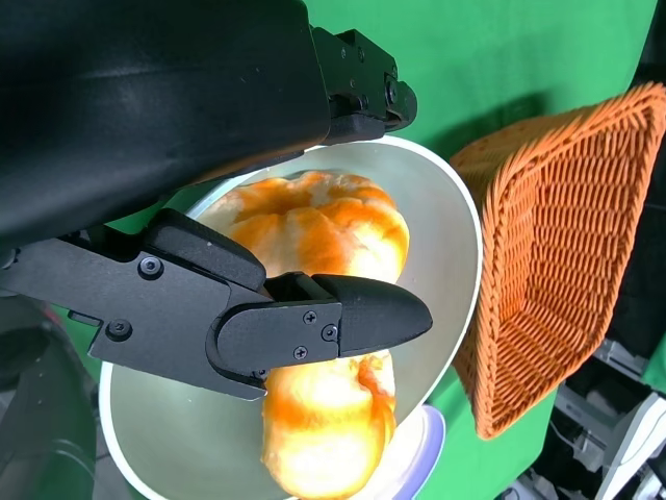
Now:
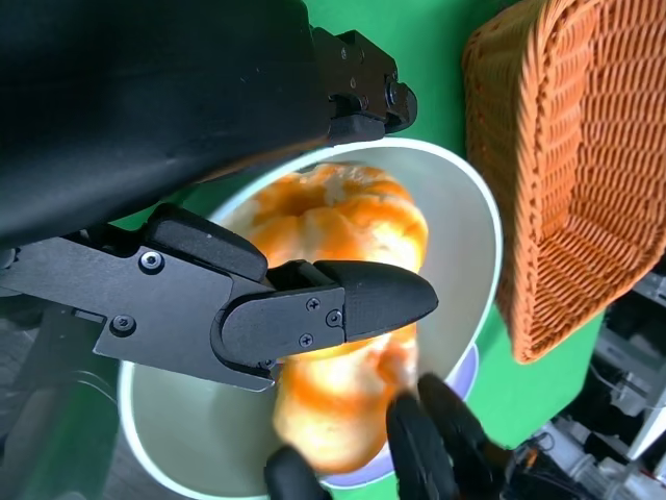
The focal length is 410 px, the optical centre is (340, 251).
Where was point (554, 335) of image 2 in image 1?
[512, 412]
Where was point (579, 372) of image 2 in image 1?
[538, 437]
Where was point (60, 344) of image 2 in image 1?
[38, 410]
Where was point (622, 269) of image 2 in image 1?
[571, 350]
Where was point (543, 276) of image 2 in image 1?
[503, 355]
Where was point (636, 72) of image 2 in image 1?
[575, 192]
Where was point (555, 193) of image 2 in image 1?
[512, 283]
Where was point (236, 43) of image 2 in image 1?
on the gripper
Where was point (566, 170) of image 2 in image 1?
[522, 264]
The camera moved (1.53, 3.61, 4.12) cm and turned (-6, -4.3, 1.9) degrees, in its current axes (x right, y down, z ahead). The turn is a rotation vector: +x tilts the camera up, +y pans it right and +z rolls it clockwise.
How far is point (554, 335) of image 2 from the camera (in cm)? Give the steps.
Same point in image 1: (512, 412)
Lens distortion: small
Without the rotation = (512, 412) rotated by (6, 4.3, -1.9) degrees = (547, 363)
Disparity in y = 363 − 335 = 28 px
Pixels from centre = 363 − 251 = 112 px
Depth = (focal length × move down − pixels from centre × move ahead) / disparity = (410 × 3.61 − 112 × 4.12) / 28 = (1480.1 − 461.44) / 28 = 1018.66 / 28 = 36.4 cm
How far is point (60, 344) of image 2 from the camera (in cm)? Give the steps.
Same point in image 1: (38, 410)
Lens distortion: small
Without the rotation = (38, 410) rotated by (6, 4.3, -1.9) degrees = (96, 365)
Disparity in x = 96 − 60 = 36 px
Pixels from centre = 96 − 340 = -244 px
Depth = (focal length × move right − pixels from centre × move ahead) / disparity = (410 × 1.53 − (-244) × 4.12) / 36 = (627.3 − (-1005.28)) / 36 = 1632.58 / 36 = 45.3 cm
